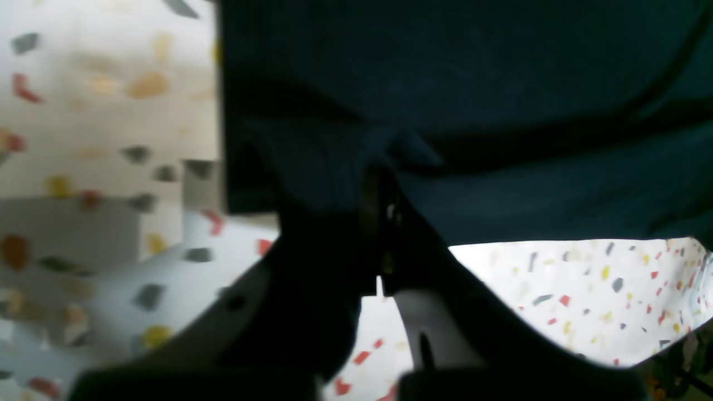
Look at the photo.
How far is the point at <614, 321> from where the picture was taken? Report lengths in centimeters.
26.1 centimeters

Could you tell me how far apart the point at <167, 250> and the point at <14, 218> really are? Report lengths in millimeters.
48 millimeters

